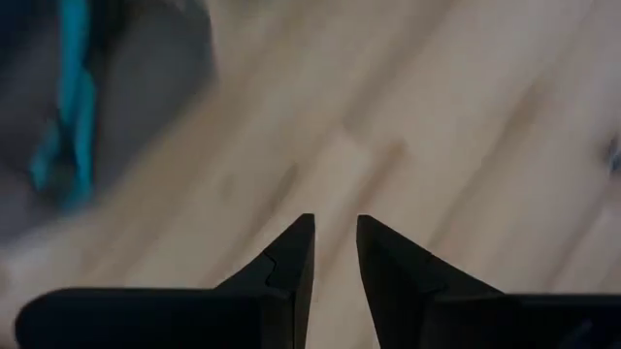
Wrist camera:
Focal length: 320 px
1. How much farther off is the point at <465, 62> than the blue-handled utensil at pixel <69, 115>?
Approximately 0.054 metres.
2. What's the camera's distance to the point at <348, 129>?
Approximately 0.287 metres.
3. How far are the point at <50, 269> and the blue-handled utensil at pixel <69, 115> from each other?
Approximately 0.125 metres.
